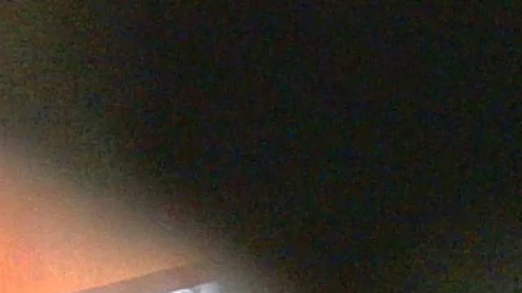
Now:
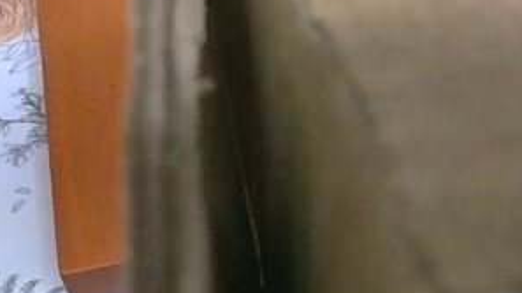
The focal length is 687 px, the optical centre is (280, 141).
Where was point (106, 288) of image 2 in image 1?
out of view
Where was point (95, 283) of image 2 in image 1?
out of view
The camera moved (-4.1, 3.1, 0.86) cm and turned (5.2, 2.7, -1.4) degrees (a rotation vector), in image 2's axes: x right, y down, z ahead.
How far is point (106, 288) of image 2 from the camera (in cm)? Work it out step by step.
Same point in image 1: out of view, so can't triangulate
Depth ≈ 19.4 cm
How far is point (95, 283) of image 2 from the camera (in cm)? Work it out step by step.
Same point in image 1: out of view, so can't triangulate
Depth ≈ 19.1 cm
